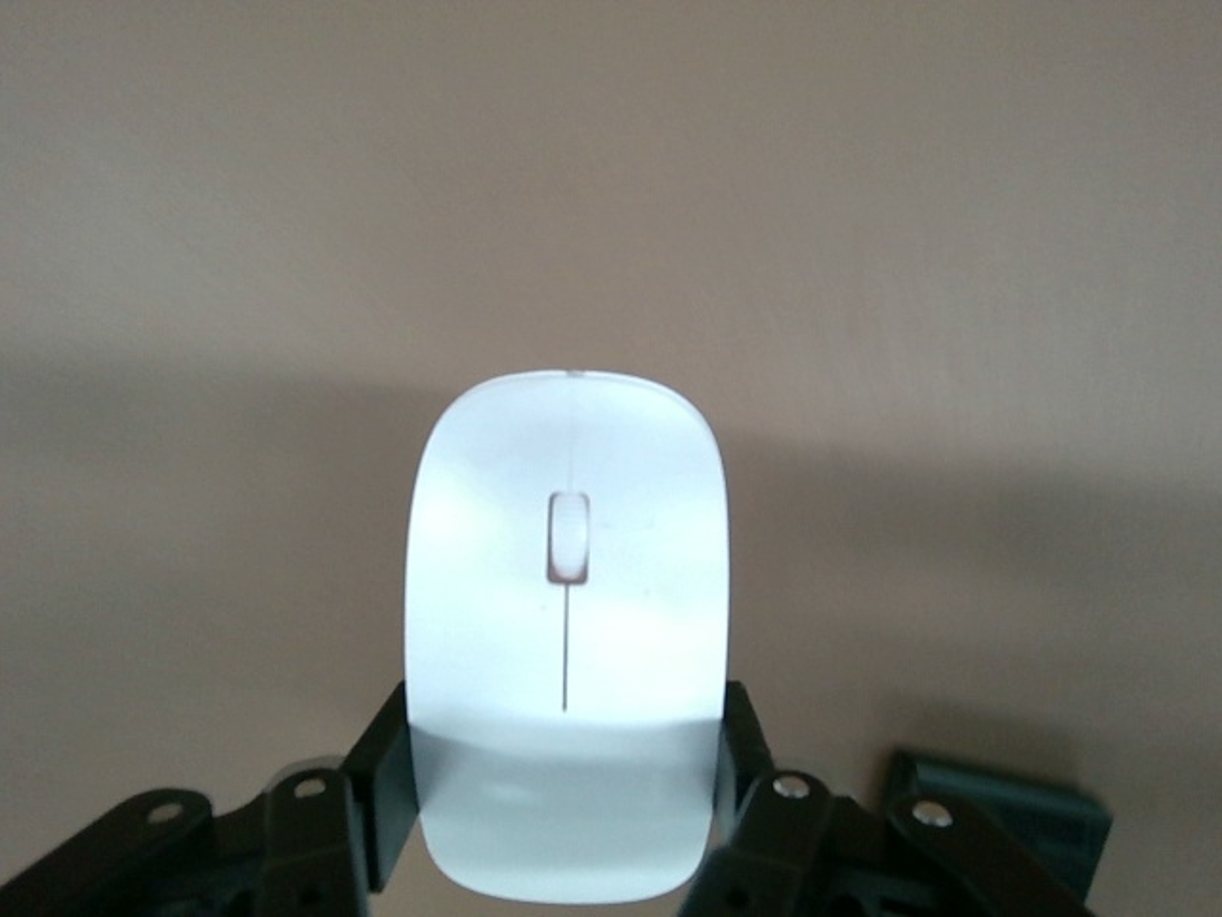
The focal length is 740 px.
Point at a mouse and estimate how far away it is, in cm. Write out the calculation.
Location: (566, 593)
Edge pixels: (405, 637), (726, 637)
Apparent size = 726 - 405 = 321 px
Physical size ≈ 5.9 cm
Distance from the camera = focal length · physical size / apparent size = 740 · 5.9 / 321 = 13.6 cm
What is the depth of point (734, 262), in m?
0.227
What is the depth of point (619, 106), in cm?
22.0
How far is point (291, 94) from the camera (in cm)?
21.5
